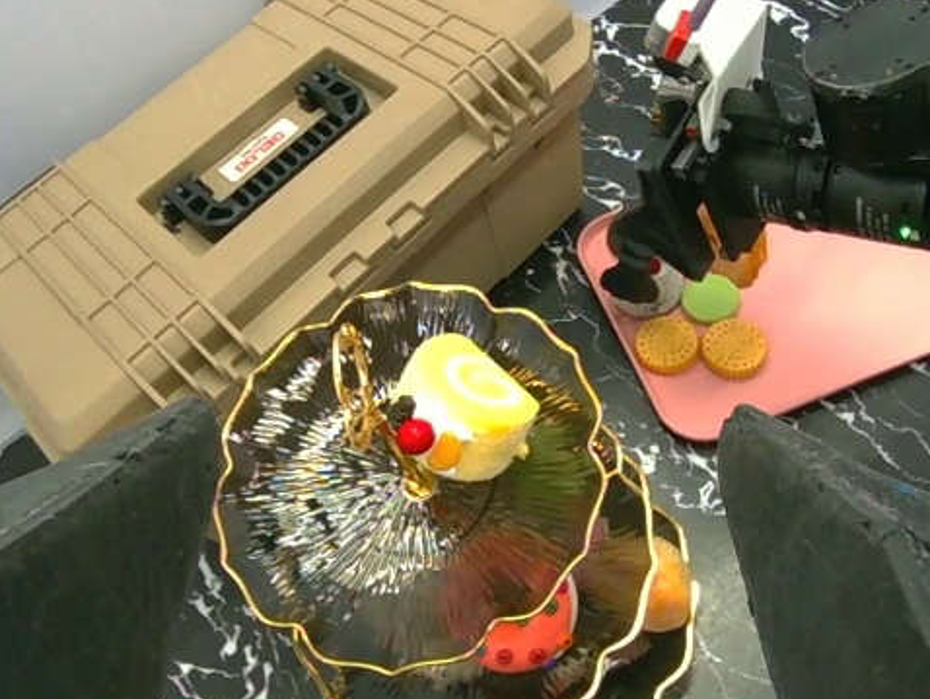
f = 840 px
If the camera pans right, does the three-tier stand located at x=314, y=520 leave the frame later or earlier than whatever is at the centre right now? -> earlier
Starting from the middle of the photo, should the arm slide left or right to avoid the three-tier stand located at x=314, y=520? -> right
